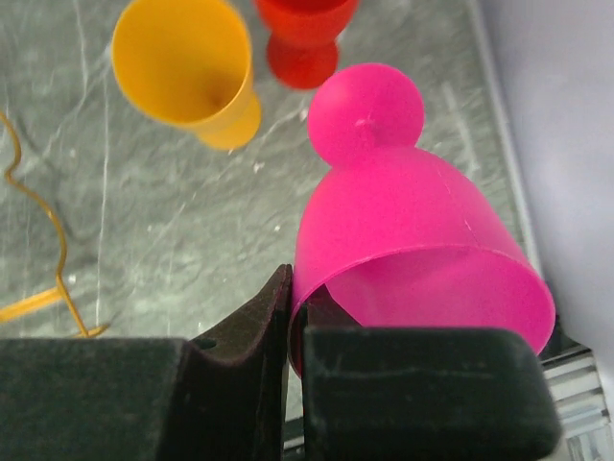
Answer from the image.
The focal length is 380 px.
Looking at this photo, what's the depth of pixel <533, 159>? In meters, please.
0.413 m

camera to pixel <67, 75> distance pls
In meters, please.
0.377 m

Could you estimate how far pixel <338, 251> is from the camera? In meters, please.
0.105 m

Camera distance of pixel <354, 170>? In meters, please.
0.134 m

How far does the camera sit from pixel <169, 169>? In meters, please.
0.392 m

